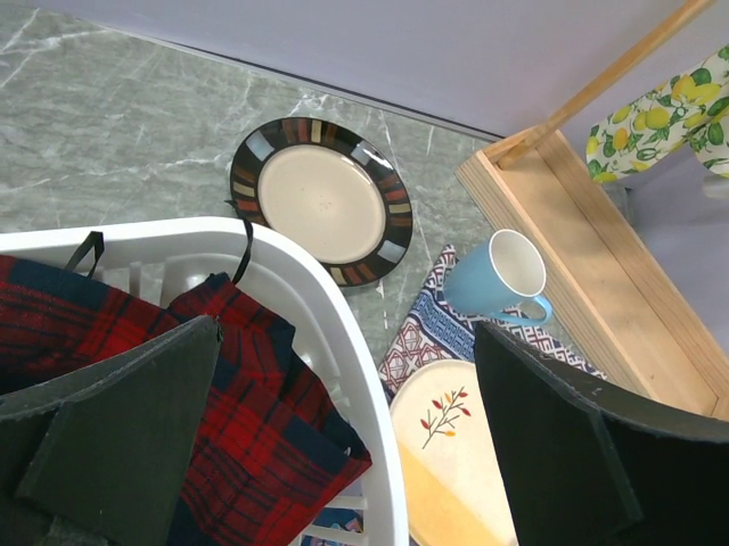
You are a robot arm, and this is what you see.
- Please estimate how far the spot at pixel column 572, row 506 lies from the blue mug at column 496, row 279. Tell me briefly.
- Roughly 16.4 inches in a straight line.
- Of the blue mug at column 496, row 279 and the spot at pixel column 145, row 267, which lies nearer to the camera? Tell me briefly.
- The nearer one is the spot at pixel column 145, row 267.
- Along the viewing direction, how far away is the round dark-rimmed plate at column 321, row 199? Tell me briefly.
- About 20.9 inches.
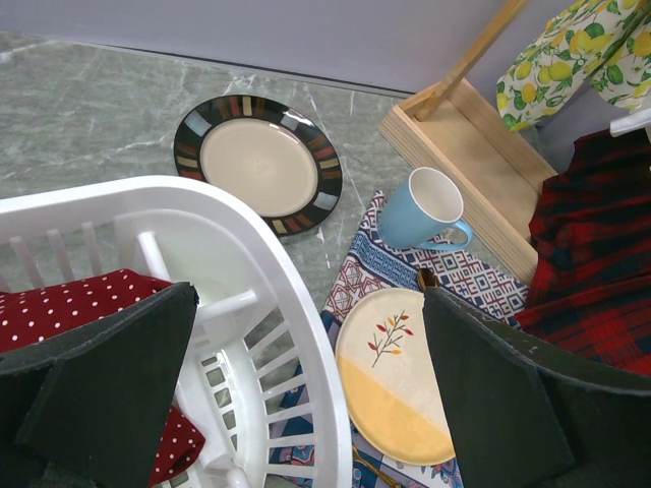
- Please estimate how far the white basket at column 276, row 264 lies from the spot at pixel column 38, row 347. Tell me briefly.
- Roughly 9.0 inches in a straight line.
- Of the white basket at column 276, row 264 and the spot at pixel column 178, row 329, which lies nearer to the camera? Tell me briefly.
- The nearer one is the spot at pixel column 178, row 329.
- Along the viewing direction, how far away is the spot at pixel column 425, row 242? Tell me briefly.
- About 21.9 inches.
